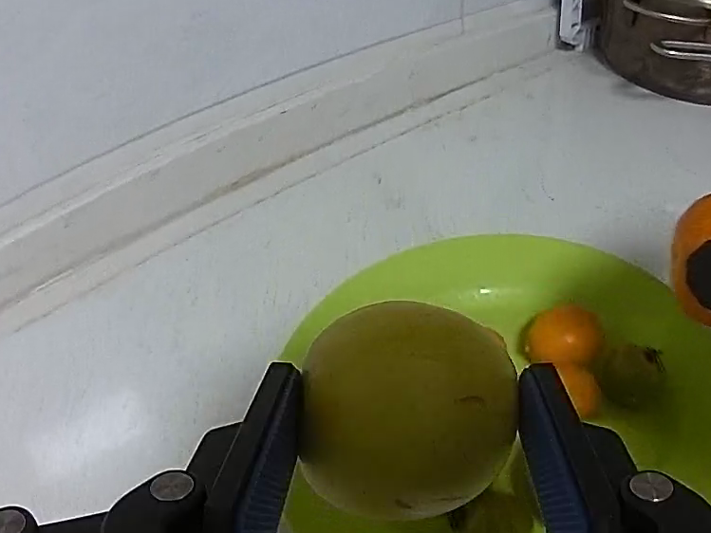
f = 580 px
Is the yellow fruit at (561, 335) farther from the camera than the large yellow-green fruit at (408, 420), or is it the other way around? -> yellow fruit
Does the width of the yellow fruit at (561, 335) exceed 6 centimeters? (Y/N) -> N.
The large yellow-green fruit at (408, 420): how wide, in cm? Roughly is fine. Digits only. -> 4
